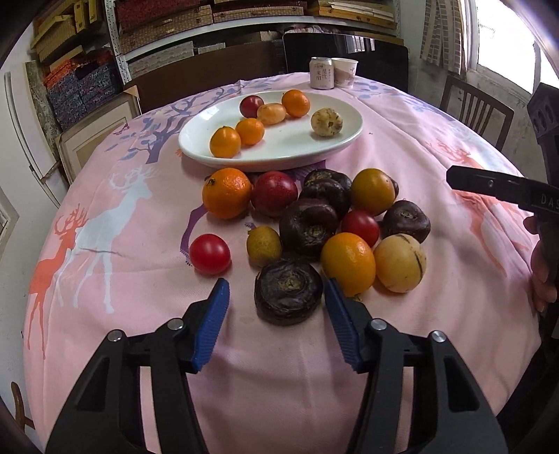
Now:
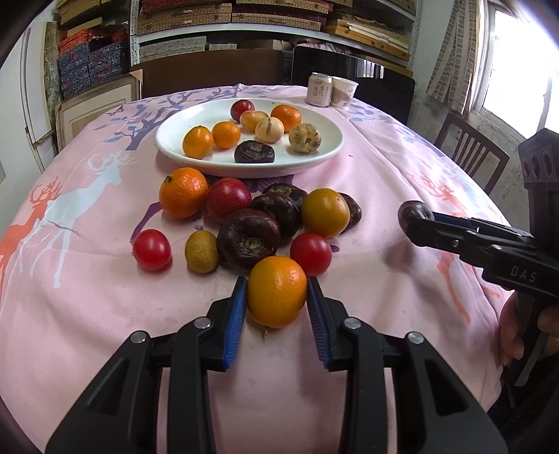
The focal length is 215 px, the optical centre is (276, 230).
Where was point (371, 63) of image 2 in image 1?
[360, 37]
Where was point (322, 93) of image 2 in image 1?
[325, 76]
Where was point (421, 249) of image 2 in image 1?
[454, 214]
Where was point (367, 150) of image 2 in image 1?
[383, 125]
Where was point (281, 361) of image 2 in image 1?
hidden
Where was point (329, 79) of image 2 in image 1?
[329, 61]
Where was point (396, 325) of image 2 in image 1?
[448, 288]
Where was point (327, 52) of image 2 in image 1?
[315, 34]
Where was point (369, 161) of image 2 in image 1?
[389, 135]
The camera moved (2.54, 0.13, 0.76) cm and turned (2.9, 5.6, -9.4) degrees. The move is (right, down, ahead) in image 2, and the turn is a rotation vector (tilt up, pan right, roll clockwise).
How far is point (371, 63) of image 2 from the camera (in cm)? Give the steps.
In image 1: (360, 37)
Lens distortion: too large to triangulate
Depth by eye ≈ 97.0 cm
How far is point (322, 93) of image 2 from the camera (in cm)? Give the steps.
In image 1: (325, 76)
Lens distortion: too large to triangulate
Depth by eye ≈ 46.2 cm
